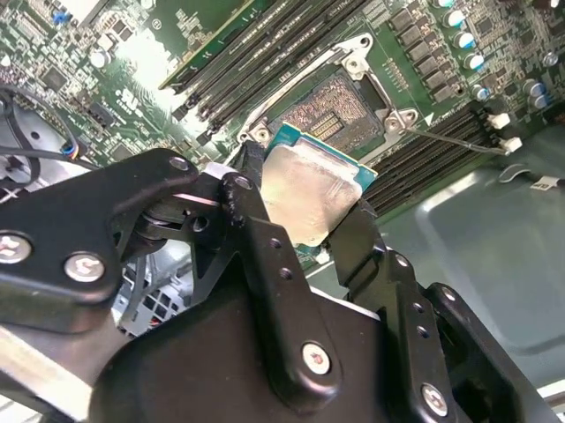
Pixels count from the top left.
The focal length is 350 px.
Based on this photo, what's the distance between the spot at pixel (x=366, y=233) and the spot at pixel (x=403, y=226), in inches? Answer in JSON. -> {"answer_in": 5.4}
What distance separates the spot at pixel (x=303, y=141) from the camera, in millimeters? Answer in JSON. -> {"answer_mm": 133}
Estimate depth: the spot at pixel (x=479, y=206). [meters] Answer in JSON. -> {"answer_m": 0.227}
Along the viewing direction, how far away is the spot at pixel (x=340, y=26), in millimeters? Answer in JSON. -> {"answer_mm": 197}
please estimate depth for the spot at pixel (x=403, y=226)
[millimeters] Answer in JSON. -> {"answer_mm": 256}
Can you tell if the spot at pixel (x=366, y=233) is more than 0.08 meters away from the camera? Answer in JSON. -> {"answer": true}
